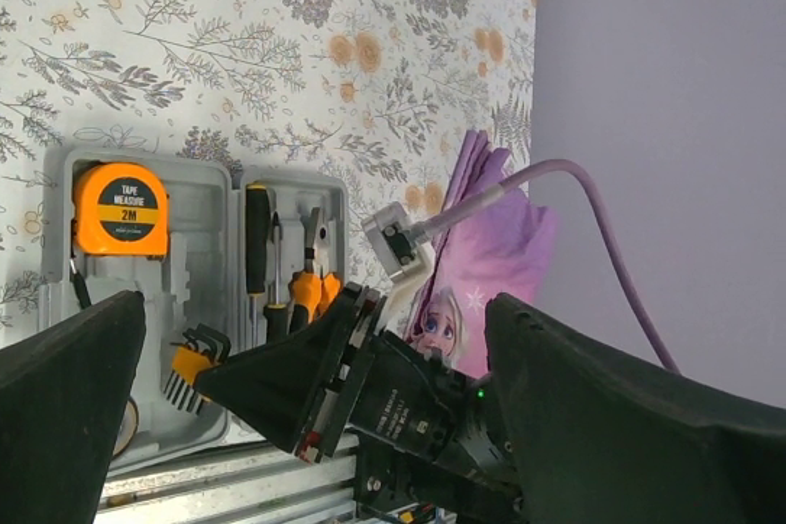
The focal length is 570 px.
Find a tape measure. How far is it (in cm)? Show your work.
Position in the image: (122, 200)
Edges: (75, 207), (167, 210)
Apparent span = √((167 - 75)² + (210 - 207)²) = 92 px
Physical span ≈ 5.8 cm
Depth = focal length × physical span / apparent span = 570 × 5.8 / 92 = 35.9 cm
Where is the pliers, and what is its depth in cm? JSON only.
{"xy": [314, 287], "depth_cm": 46.5}
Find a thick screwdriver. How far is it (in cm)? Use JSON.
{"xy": [256, 196], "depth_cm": 42.4}
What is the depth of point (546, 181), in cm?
84.4
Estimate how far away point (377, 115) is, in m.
0.571
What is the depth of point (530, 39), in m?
0.835
